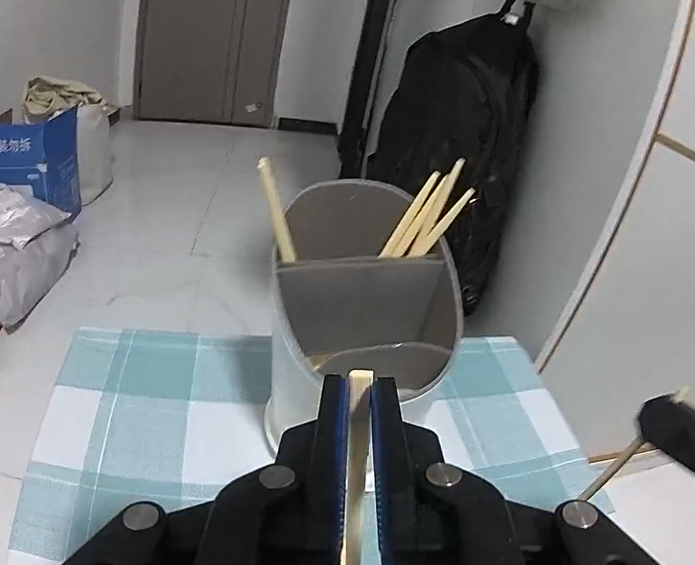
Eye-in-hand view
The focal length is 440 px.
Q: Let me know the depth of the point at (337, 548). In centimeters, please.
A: 6.5
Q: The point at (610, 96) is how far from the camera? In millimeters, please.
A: 355
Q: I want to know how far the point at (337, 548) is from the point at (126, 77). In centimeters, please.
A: 267.0
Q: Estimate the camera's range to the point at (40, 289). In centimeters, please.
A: 90.9
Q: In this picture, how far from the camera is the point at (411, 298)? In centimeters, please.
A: 27.3
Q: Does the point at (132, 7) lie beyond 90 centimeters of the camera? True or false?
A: True.
